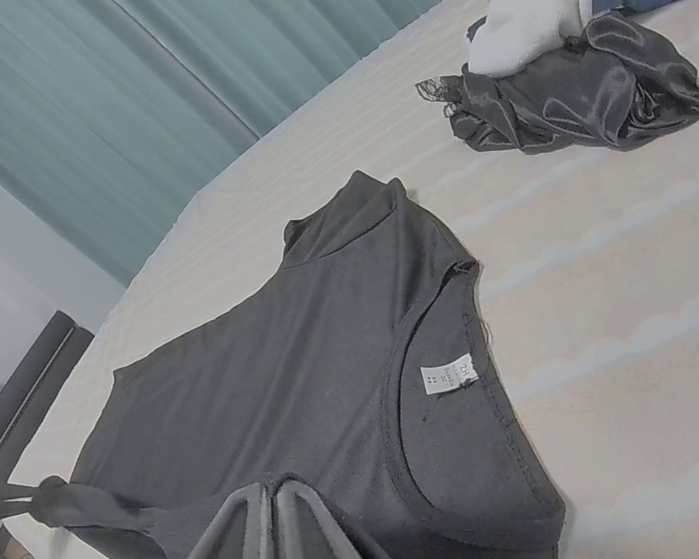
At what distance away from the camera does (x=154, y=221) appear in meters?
2.081

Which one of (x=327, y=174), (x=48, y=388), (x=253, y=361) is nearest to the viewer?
(x=253, y=361)

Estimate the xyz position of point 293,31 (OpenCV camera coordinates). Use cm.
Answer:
(-18.4, -100.4, 138.5)

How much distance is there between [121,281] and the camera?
245.9cm

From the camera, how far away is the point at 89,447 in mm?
476

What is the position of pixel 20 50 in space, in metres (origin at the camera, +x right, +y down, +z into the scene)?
(-1.614, -1.231, 1.310)

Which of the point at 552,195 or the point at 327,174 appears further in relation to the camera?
the point at 327,174

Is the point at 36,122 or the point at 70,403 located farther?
the point at 36,122

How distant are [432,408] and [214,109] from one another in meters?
1.759

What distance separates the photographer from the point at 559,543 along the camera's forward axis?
13.4 centimetres

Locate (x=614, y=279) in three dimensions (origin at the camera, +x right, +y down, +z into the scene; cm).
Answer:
(15.1, -0.1, 20.2)

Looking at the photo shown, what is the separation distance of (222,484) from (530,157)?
37.4 cm

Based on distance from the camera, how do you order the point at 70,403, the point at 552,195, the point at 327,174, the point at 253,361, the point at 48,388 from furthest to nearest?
the point at 48,388
the point at 70,403
the point at 327,174
the point at 253,361
the point at 552,195

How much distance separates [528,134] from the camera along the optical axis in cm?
31.8

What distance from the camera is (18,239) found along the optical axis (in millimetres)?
1892

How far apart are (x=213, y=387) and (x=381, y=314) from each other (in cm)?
20.5

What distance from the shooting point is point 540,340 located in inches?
8.25

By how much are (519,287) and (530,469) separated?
117mm

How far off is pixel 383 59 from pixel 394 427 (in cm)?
100.3

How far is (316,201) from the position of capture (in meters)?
0.557

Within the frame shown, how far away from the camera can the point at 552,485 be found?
15.2cm

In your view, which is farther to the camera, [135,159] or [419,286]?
[135,159]

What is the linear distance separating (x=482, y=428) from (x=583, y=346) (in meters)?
0.068
